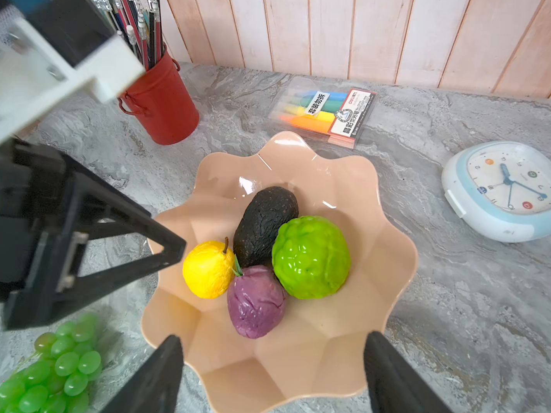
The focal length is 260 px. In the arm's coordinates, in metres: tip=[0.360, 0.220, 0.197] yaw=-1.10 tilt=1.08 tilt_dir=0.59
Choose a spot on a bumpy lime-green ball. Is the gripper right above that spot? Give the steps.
Bumpy lime-green ball: pixel (310, 248)
Spot straight below the gripper: (303, 369)
Error right in the image ~ 0.016 m
Error up in the image ~ 0.079 m
Image right, in the arm's axes = (cos(yaw), sin(yaw)) = (cos(-1.10), sin(-1.10)) = (0.454, -0.891)
Image up, in the arm's axes = (-sin(yaw), cos(yaw)) = (0.891, 0.454)
Move = error right * image right + error up * image up = 0.016 * (0.454, -0.891) + 0.079 * (0.891, 0.454) = (0.078, 0.022) m
New position = tip + move = (0.360, 0.220) + (0.078, 0.022) = (0.438, 0.242) m
Distance to move = sqrt(0.078**2 + 0.022**2) = 0.081 m
Lined up (within 0.02 m)? 0.081 >= 0.02, so no
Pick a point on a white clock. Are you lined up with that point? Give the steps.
White clock: pixel (509, 191)
Spot straight below the gripper: (303, 369)
Error right in the image ~ 0.212 m
Error up in the image ~ 0.136 m
Image right, in the arm's axes = (cos(yaw), sin(yaw)) = (cos(-1.10), sin(-1.10)) = (0.454, -0.891)
Image up, in the arm's axes = (-sin(yaw), cos(yaw)) = (0.891, 0.454)
Move = error right * image right + error up * image up = 0.212 * (0.454, -0.891) + 0.136 * (0.891, 0.454) = (0.217, -0.127) m
New position = tip + move = (0.360, 0.220) + (0.217, -0.127) = (0.577, 0.093) m
Distance to move = sqrt(0.217**2 + (-0.127)**2) = 0.251 m
Lined up (within 0.02 m)? 0.251 >= 0.02, so no
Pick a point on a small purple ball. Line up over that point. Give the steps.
Small purple ball: pixel (255, 295)
Spot straight below the gripper: (303, 369)
Error right in the image ~ -0.034 m
Error up in the image ~ 0.051 m
Image right, in the arm's axes = (cos(yaw), sin(yaw)) = (cos(-1.10), sin(-1.10)) = (0.454, -0.891)
Image up, in the arm's axes = (-sin(yaw), cos(yaw)) = (0.891, 0.454)
Move = error right * image right + error up * image up = -0.034 * (0.454, -0.891) + 0.051 * (0.891, 0.454) = (0.030, 0.053) m
New position = tip + move = (0.360, 0.220) + (0.030, 0.053) = (0.390, 0.273) m
Distance to move = sqrt(0.030**2 + 0.053**2) = 0.061 m
Already lined up (within 0.02 m)? 0.061 >= 0.02, so no
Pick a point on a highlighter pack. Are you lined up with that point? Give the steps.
Highlighter pack: pixel (323, 109)
Spot straight below the gripper: (303, 369)
Error right in the image ~ 0.051 m
Error up in the image ~ 0.306 m
Image right, in the arm's axes = (cos(yaw), sin(yaw)) = (cos(-1.10), sin(-1.10)) = (0.454, -0.891)
Image up, in the arm's axes = (-sin(yaw), cos(yaw)) = (0.891, 0.454)
Move = error right * image right + error up * image up = 0.051 * (0.454, -0.891) + 0.306 * (0.891, 0.454) = (0.296, 0.093) m
New position = tip + move = (0.360, 0.220) + (0.296, 0.093) = (0.656, 0.313) m
Distance to move = sqrt(0.296**2 + 0.093**2) = 0.310 m
Lined up (within 0.02 m)? 0.310 >= 0.02, so no
